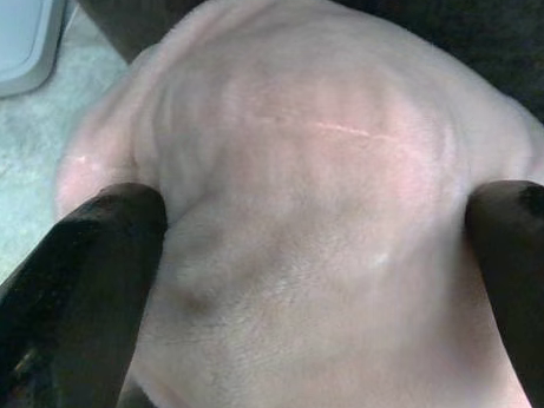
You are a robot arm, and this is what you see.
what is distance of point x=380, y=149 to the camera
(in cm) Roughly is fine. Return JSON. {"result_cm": 8}
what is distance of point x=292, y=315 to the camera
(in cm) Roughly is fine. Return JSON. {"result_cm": 8}
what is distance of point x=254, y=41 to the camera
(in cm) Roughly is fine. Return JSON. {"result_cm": 9}
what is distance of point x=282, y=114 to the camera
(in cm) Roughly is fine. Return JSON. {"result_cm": 8}
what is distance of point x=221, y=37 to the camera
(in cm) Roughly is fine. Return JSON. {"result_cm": 10}
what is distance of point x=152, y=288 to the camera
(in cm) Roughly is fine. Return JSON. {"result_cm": 9}
